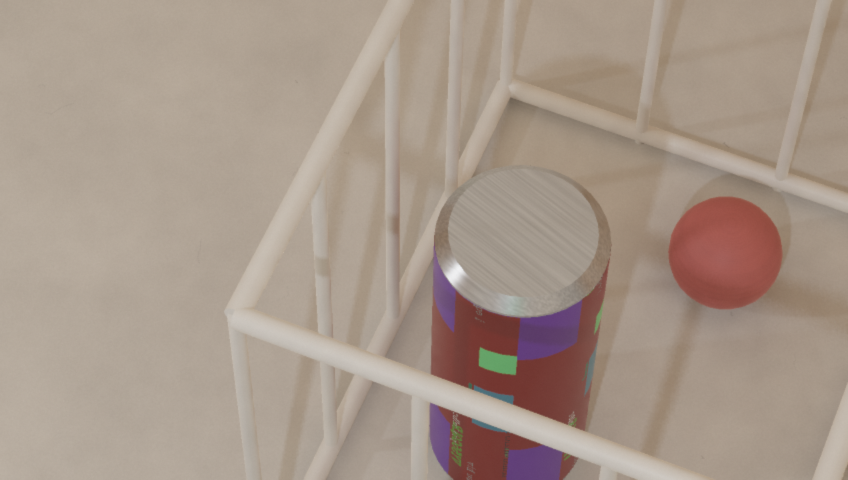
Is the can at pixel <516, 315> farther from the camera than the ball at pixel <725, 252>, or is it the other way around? The ball
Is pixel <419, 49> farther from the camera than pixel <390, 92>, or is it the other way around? Pixel <419, 49>
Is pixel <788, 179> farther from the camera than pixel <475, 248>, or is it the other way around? Pixel <788, 179>
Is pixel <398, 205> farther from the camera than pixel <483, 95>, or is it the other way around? Pixel <483, 95>
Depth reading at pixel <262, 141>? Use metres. 0.901 m
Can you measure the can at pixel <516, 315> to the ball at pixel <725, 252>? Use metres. 0.144 m
